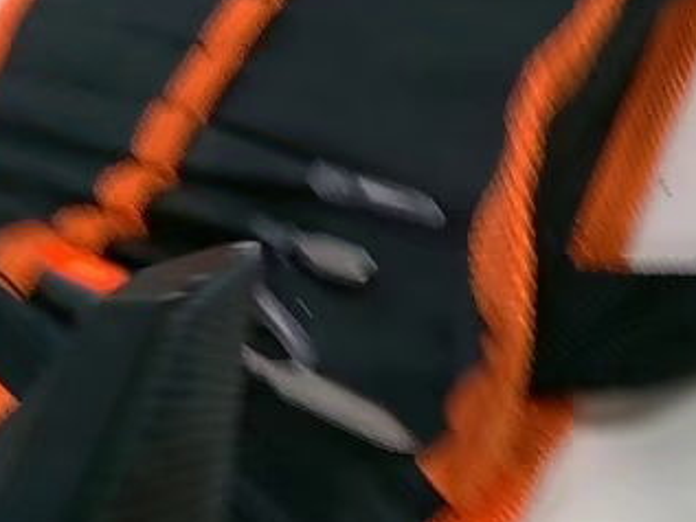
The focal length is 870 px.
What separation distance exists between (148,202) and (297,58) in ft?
0.143

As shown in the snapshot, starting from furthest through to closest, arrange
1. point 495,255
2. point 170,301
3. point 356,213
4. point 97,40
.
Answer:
1. point 97,40
2. point 356,213
3. point 495,255
4. point 170,301

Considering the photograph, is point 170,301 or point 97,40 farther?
point 97,40

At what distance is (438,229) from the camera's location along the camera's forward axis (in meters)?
0.150

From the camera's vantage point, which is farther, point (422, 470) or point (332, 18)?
point (332, 18)

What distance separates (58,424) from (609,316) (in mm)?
85

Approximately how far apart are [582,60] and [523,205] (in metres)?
0.037

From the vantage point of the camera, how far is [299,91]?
0.179 metres

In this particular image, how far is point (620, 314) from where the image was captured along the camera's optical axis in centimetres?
12.6

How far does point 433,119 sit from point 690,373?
6.8cm

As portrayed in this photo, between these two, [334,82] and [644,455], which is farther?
[334,82]

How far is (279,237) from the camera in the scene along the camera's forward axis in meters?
0.161

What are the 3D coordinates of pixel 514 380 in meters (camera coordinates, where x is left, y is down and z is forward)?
(-0.023, 0.017, 0.121)

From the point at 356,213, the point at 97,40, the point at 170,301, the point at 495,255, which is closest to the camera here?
the point at 170,301

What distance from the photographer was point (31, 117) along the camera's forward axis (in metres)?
0.202

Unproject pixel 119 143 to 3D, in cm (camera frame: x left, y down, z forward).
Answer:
(4.8, -2.5, 18.7)

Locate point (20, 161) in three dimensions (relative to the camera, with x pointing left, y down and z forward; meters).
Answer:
(0.071, -0.022, 0.195)

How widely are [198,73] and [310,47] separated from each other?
2.5 centimetres

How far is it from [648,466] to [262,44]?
0.120 meters

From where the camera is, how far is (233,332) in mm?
89

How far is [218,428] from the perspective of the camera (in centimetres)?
8.2

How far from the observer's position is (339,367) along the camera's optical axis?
0.142m

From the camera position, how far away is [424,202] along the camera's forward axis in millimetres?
154
